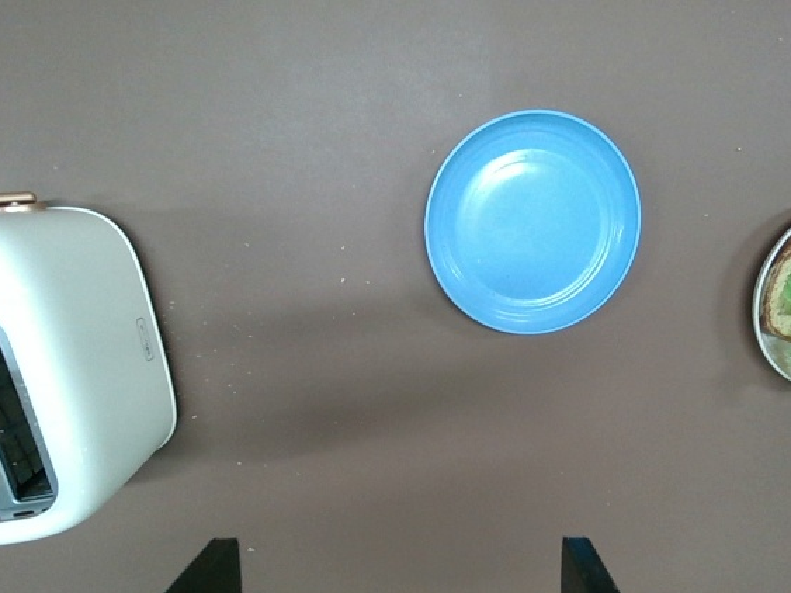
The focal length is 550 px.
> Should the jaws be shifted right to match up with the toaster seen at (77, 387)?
No.
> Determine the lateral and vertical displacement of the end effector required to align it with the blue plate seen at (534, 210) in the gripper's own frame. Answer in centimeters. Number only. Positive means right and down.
+9.9, -15.4
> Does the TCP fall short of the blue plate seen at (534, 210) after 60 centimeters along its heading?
No.
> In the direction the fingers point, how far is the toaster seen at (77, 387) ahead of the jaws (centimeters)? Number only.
20.2
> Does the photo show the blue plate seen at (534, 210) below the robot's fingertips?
No.
